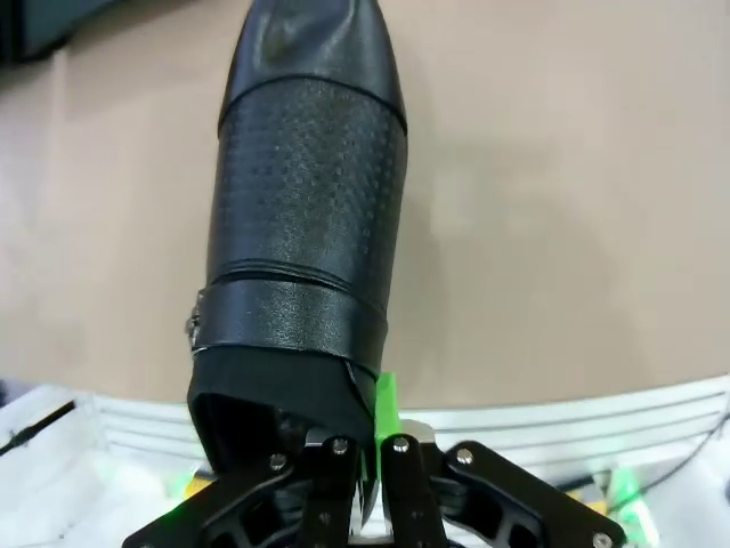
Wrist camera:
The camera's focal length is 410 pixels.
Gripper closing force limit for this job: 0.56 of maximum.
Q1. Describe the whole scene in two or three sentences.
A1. A black gripper at the bottom of the view holds a dark, leather-look boot or shoe by its open end, with a bright green piece beside the grip. Behind it is a plain tan surface with a curved edge, and beyond that edge are white, ridged structures with some green and yellow patches.

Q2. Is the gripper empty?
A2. No, it isn't.

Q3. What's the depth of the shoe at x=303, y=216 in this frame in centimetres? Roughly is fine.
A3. 12

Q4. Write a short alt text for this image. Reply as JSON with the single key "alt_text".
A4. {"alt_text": "Black robotic gripper holding a black boot over a tan surface"}

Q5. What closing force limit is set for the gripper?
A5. The closing force limit is 0.56 of maximum.

